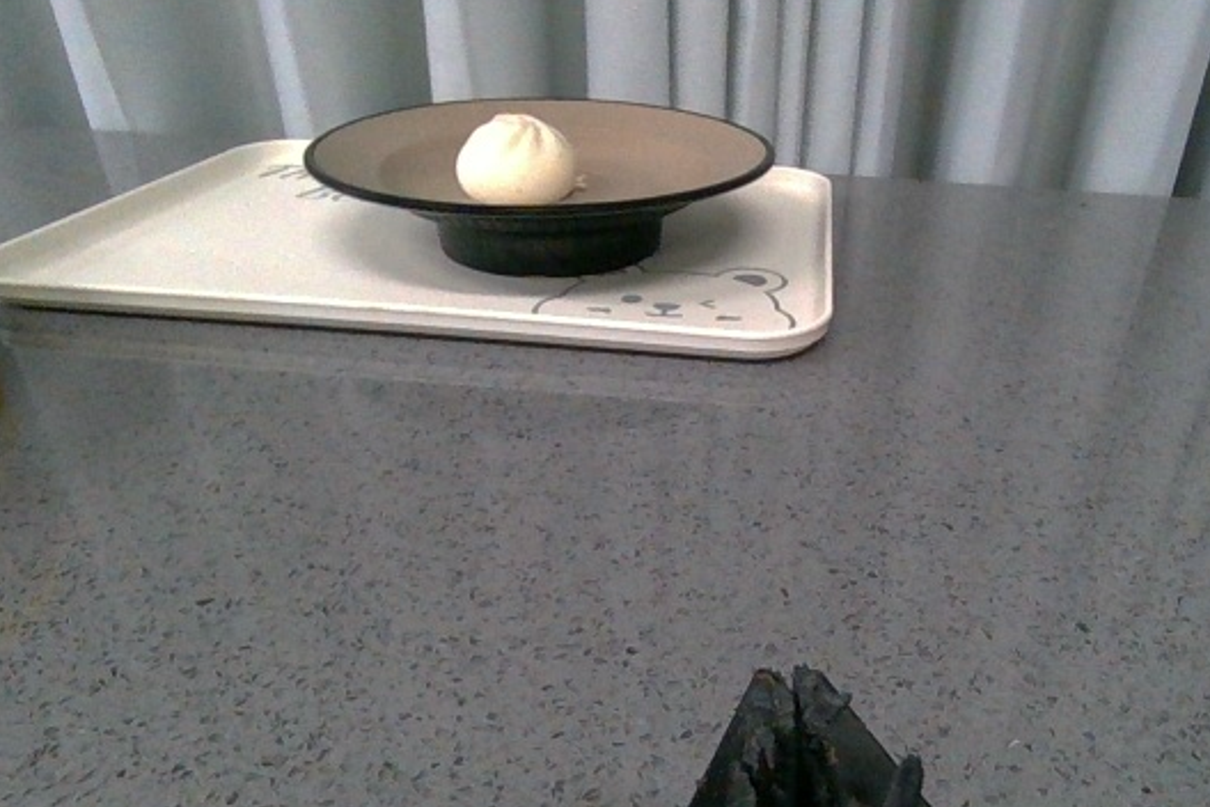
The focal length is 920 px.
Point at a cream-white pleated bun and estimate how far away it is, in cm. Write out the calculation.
Location: (516, 161)
Opposite edges: (457, 159), (574, 159)
Size in the image = 574 - 457 = 117 px
Real size: about 5.7 cm
Distance = focal length * real size / size in the image = 920 * 5.7 / 117 = 44.8 cm
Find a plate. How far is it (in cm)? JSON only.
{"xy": [649, 161], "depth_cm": 50.0}
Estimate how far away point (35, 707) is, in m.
0.201
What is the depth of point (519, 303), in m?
0.400
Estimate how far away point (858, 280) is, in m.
0.445
